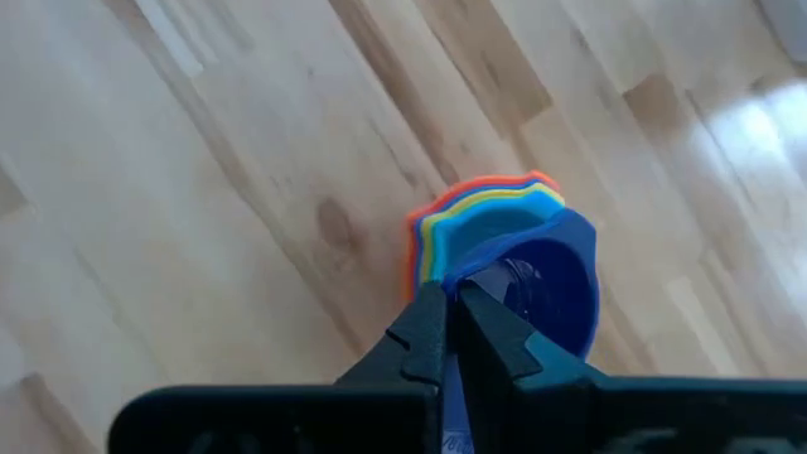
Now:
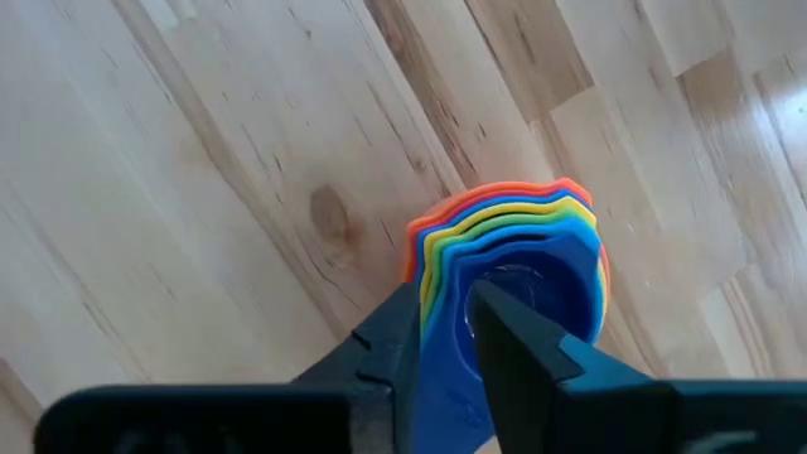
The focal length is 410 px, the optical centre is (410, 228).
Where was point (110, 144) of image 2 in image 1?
[141, 170]
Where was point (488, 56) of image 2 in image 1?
[463, 85]
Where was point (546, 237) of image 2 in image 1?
[523, 216]
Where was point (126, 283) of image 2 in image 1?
[153, 293]
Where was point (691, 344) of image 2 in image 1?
[668, 328]
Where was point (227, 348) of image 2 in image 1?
[245, 351]
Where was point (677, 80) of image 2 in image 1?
[623, 96]
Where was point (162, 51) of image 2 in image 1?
[187, 91]
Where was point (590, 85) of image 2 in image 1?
[551, 104]
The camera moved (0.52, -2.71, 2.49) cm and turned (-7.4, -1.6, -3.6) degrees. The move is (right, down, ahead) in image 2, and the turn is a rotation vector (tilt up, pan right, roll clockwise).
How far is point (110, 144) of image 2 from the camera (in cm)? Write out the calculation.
In image 1: (141, 170)
Lens distortion: small
Corrected for the turn = (141, 170) rotated by (7.4, 1.6, 3.6) degrees = (155, 99)
Parallax in x = 155 − 110 = 45 px
Pixels from centre = 155 − 410 = -255 px
Depth = (focal length × move right − pixels from centre × move ahead) ÷ parallax = (410 × 0.52 − (-255) × 2.49) ÷ 45 = (213.2 − (-634.95)) ÷ 45 = 848.15 ÷ 45 = 18.8 cm
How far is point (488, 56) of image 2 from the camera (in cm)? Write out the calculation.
In image 1: (463, 85)
Lens distortion: small
Corrected for the turn = (463, 85) rotated by (7.4, 1.6, 3.6) degrees = (489, 26)
Parallax in y = 26 − 56 = -30 px
Pixels from centre = 26 − 228 = -202 px
Depth = (focal length × move down − pixels from centre × move ahead) ÷ parallax = (410 × (-2.71) − (-202) × 2.49) ÷ (-30) = (-1111.1 − (-502.98)) ÷ (-30) = -608.12 ÷ (-30) = 20.3 cm
